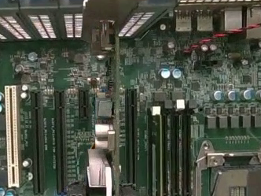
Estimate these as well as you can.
Point (210, 166) lies at roughly 28.3 cm from the camera.
Along the camera's viewing axis, the motherboard at pixel (239, 64) is 29.0 cm out.
From where the picture was taken, point (29, 183) is about 25.9 cm away.
The distance between the lens and point (35, 49) is 25.9 cm.
From the viewpoint of this photo, point (31, 134) is 25.9 cm away.
The Euclidean distance from point (29, 183) to the motherboard at pixel (239, 64) measures 21.2 cm.
From the lens, point (71, 54) is about 26.4 cm away.
